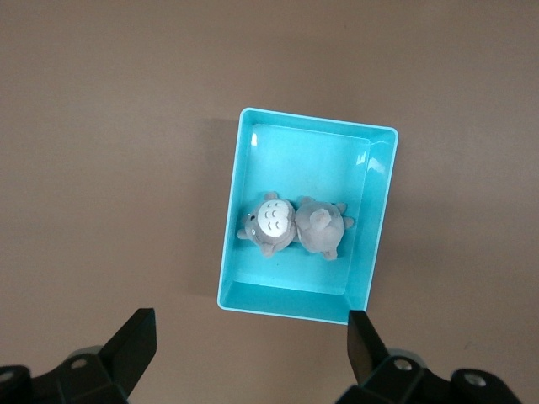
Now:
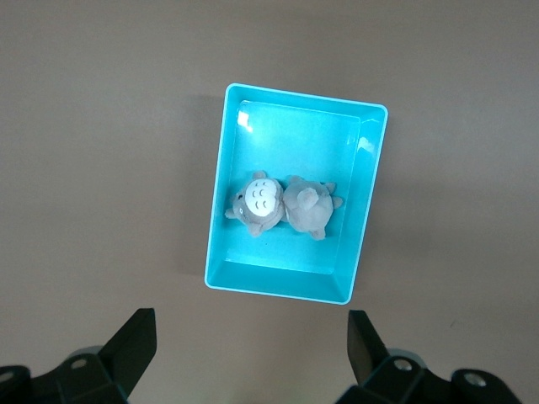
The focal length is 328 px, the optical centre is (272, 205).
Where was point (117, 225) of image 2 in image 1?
[130, 246]
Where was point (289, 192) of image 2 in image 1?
[301, 213]
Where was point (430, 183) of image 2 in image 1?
[440, 203]
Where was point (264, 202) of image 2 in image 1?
[276, 223]
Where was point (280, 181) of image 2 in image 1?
[291, 202]
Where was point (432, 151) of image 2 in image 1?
[441, 172]
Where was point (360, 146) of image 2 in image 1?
[370, 166]
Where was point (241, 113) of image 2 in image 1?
[253, 135]
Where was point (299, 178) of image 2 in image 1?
[310, 198]
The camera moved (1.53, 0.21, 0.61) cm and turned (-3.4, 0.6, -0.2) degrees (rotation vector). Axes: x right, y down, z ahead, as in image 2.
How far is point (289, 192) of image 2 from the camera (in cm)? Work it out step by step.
Match in image 1: (301, 213)
Lens distortion: small
Corrected for the turn = (301, 213) rotated by (3.4, -0.6, 0.2) degrees = (298, 194)
Shift in x = 298 − 289 = 9 px, too small to triangulate
Depth ≈ 54.5 cm
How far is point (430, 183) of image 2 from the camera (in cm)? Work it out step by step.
Match in image 1: (440, 203)
Lens distortion: small
Corrected for the turn = (440, 203) rotated by (3.4, -0.6, 0.2) degrees = (436, 184)
Shift in x = 436 − 430 = 6 px, too small to triangulate
Depth ≈ 60.4 cm
